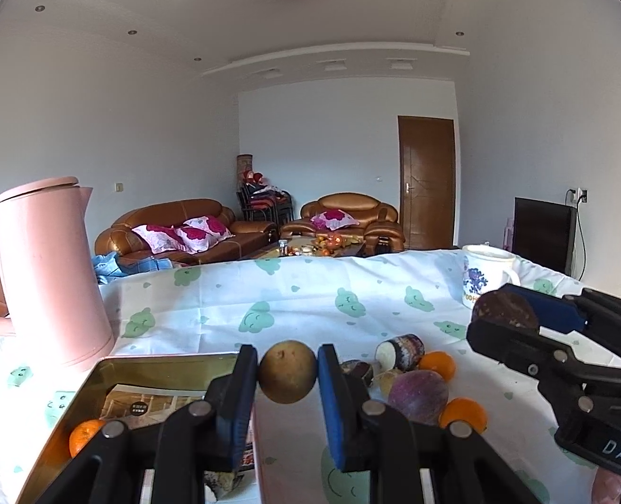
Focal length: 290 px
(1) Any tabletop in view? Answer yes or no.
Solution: Yes
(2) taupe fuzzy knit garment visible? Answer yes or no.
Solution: No
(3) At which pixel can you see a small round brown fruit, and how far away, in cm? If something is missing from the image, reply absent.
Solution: 287,372, 10.6 cm
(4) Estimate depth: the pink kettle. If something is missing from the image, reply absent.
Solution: 21.4 cm
